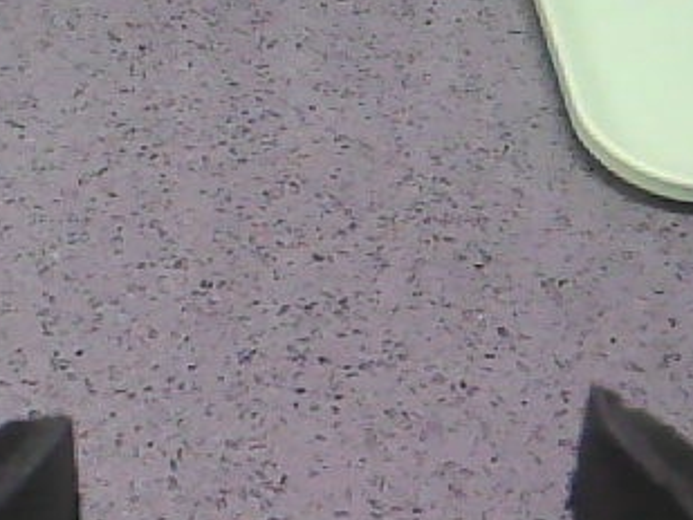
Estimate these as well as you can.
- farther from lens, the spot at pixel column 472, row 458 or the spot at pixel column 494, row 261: the spot at pixel column 494, row 261
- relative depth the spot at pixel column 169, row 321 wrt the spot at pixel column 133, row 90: -2 inches
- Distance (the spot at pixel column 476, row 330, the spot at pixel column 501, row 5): 6 inches
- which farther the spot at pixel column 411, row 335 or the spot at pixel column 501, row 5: the spot at pixel column 501, row 5
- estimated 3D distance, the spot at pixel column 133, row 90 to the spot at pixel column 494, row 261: 5 inches
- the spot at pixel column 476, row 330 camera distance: 11 inches
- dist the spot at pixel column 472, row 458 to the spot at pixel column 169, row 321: 3 inches
